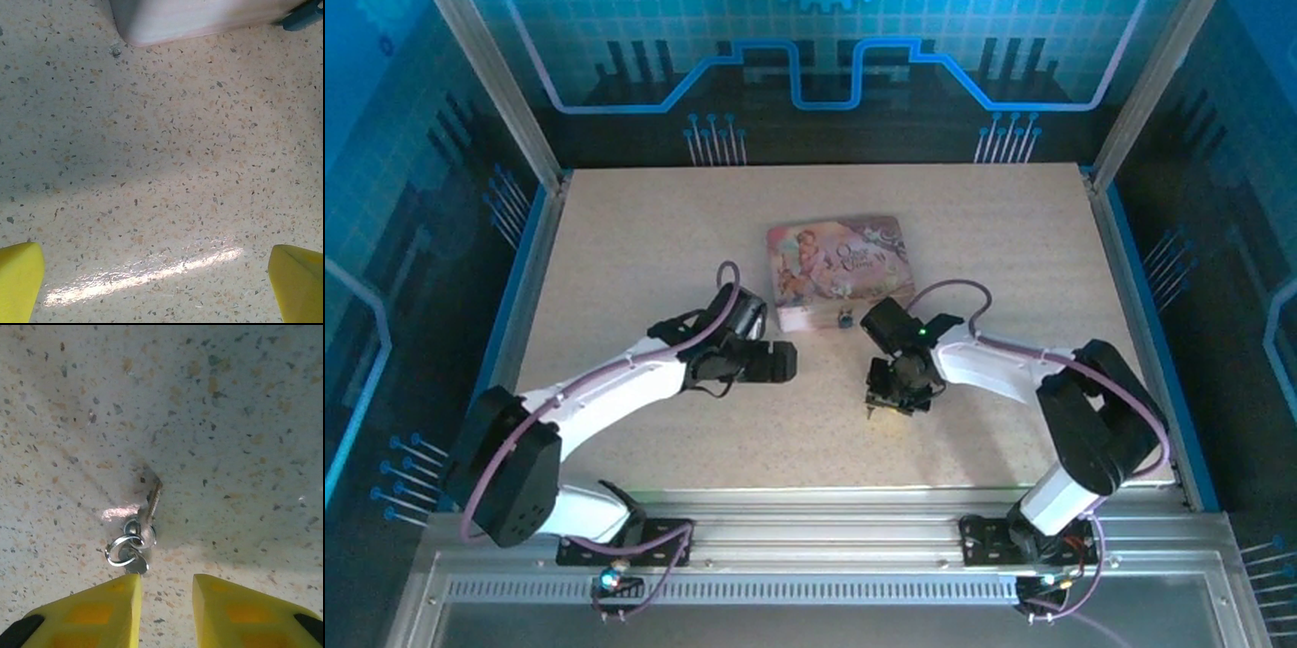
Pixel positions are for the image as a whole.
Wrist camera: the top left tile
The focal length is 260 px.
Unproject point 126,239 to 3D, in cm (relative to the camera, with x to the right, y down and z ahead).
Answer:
(-2.2, 5.0, 16.5)

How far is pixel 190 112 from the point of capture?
17.5cm

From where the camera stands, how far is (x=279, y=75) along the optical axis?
194 millimetres

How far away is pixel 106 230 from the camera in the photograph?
0.529 feet

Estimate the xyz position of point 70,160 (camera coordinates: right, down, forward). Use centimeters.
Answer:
(-5.4, -0.1, 15.3)

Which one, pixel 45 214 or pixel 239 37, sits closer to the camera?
pixel 45 214

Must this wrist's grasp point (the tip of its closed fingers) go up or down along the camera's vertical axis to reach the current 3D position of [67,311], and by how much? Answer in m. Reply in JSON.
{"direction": "down", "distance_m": 0.057}

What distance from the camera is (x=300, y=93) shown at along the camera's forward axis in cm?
20.0

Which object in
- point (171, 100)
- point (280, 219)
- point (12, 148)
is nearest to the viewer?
point (12, 148)

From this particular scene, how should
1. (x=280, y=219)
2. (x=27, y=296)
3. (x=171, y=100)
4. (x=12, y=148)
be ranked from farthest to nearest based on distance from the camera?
(x=280, y=219) → (x=171, y=100) → (x=12, y=148) → (x=27, y=296)

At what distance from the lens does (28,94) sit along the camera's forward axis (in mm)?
145

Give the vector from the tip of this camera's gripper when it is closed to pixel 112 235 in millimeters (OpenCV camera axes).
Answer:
(-29, 12, 69)

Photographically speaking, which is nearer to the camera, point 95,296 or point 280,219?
point 95,296

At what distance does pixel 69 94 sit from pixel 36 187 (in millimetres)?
57

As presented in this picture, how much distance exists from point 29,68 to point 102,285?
0.14 m

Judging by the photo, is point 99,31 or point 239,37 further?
point 239,37

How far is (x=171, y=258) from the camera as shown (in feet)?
0.57

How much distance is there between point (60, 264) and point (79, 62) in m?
0.12

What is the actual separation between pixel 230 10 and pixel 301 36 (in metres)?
0.09

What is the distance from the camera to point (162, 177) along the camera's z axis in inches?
6.72

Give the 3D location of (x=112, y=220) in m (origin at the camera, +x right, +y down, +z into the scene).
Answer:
(-0.031, 0.037, 0.162)

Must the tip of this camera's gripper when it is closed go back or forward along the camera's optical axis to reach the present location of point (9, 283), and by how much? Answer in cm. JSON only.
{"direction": "back", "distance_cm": 2.0}

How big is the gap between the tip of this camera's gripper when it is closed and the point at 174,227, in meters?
0.08

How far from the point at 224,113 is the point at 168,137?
0.04 meters

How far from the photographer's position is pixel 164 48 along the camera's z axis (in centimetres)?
16.8

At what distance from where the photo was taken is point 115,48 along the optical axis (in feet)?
0.52

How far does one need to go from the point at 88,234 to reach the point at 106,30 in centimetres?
12.4
